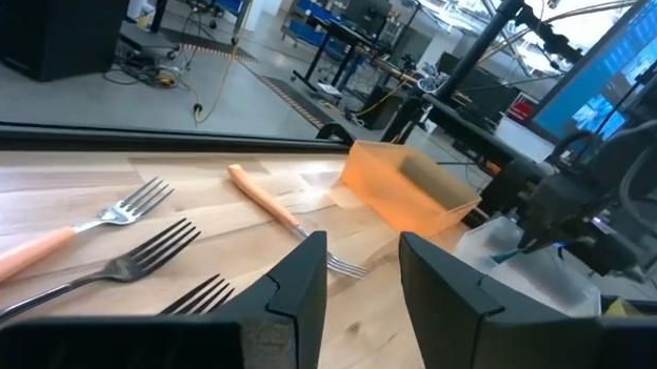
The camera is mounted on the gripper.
**Question:** From the orange-handled fork near column 274, row 204, how far is the spot at pixel column 565, row 257? Roughly is fine. Write numbers in words.
**Answer:** ninety-one centimetres

**Question:** How far is the spot at pixel column 265, row 41 from me, looking through this camera? Roughly is fine. Write numbers in words.
**Answer:** five hundred sixty-four centimetres

**Question:** Does the orange-handled fork near column 274, row 204 lie beyond 57 centimetres of the camera? Write 1 for yes and 0 for no.
**Answer:** 0

**Question:** what depth is the spot at pixel column 174, row 175 at
Roughly is fine. Write numbers in words.
**Answer:** thirty-six centimetres

**Question:** Please determine whether the spot at pixel column 64, row 111 is closer to the camera than the spot at pixel column 30, row 167. Write 1 for yes and 0 for no.
**Answer:** 0

**Question:** What's the distance from my viewpoint to the spot at pixel column 565, row 257? Roughly is fine. Write numbers in words.
**Answer:** ninety-two centimetres

**Question:** Please report the distance between the lens and the spot at pixel column 418, row 64. Roughly is fine. Write numbers in words.
**Answer:** four hundred ninety-one centimetres

